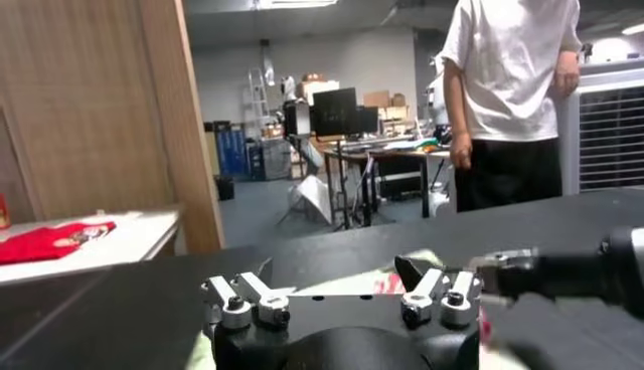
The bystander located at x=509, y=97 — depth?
3.5 feet.
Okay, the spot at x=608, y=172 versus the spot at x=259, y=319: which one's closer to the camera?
The spot at x=259, y=319.
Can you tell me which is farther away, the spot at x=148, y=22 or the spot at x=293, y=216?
The spot at x=293, y=216.
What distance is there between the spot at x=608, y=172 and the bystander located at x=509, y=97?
1.8 feet.
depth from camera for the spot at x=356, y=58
24.5 feet.
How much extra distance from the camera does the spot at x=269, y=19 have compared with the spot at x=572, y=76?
17.5 feet.
